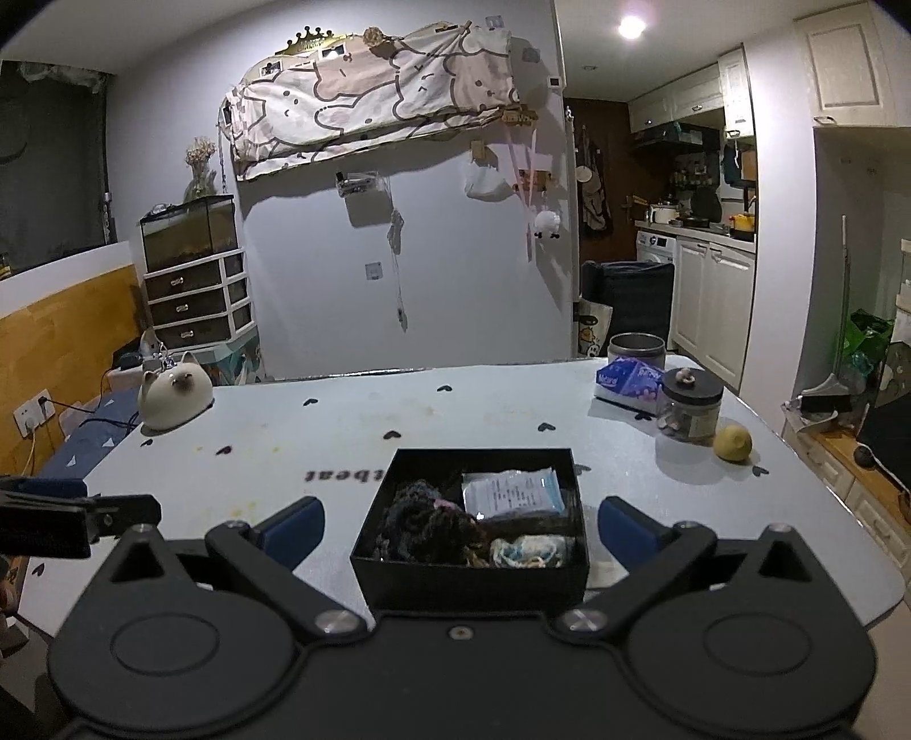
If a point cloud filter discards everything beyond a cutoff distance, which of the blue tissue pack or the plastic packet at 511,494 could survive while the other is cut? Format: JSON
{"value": "the plastic packet"}
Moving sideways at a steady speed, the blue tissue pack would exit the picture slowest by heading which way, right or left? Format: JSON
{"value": "left"}
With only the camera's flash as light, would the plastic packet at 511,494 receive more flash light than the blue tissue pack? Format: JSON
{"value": "yes"}
